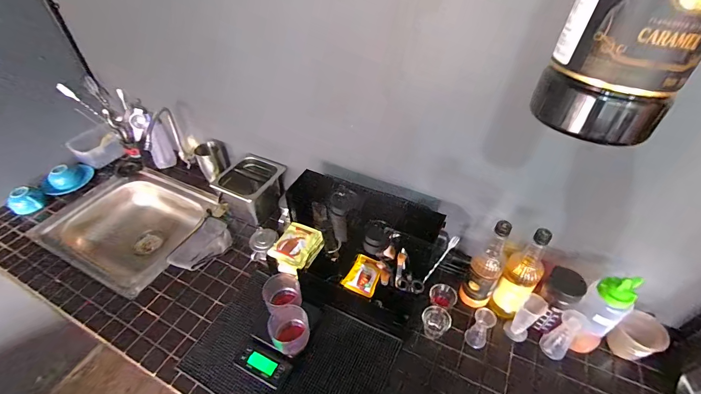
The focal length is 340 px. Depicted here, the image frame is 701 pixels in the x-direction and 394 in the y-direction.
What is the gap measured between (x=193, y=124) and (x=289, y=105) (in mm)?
396

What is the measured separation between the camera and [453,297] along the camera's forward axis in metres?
0.835

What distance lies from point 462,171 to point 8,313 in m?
1.770

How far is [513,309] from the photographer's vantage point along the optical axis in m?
0.805

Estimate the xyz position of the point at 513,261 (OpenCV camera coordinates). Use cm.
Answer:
(36.0, 14.2, 74.9)

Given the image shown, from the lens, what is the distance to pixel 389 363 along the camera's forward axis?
0.761 metres

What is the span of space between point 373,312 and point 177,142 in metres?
0.917

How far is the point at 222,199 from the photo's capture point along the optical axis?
1.160 metres

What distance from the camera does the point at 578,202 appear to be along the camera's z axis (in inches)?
25.86

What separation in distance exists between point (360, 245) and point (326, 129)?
0.368 meters

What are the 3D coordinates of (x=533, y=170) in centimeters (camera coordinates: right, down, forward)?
(36.6, -5.3, 67.6)

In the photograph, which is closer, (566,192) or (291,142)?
(566,192)

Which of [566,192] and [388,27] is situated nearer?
[566,192]

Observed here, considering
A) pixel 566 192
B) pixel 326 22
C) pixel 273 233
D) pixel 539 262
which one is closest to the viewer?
pixel 566 192

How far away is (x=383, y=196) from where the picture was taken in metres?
0.863

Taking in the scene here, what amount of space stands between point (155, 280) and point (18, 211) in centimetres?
69.1

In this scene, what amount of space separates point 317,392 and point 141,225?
0.991 metres

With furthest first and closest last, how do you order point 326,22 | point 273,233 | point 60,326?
1. point 60,326
2. point 273,233
3. point 326,22

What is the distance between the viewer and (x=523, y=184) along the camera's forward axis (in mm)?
706

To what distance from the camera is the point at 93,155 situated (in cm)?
132.5

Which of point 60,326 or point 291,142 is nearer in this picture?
point 291,142

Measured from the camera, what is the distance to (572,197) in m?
0.650

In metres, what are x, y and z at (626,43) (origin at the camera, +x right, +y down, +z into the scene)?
(0.142, -0.079, 0.174)
